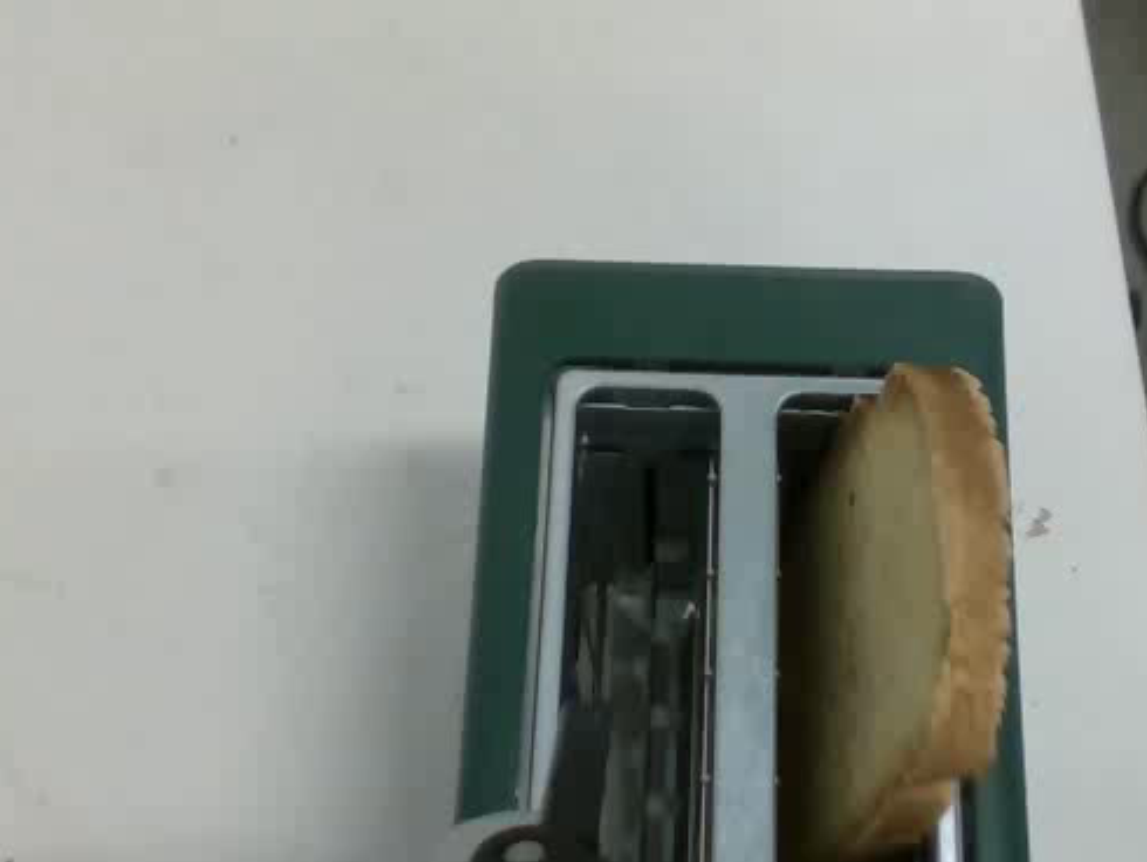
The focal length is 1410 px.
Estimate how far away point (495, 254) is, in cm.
54.4
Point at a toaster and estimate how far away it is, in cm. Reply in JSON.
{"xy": [736, 308], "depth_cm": 34.9}
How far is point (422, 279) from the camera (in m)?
0.538
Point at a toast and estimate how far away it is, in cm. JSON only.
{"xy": [911, 610], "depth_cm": 29.0}
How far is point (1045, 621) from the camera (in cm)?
49.5
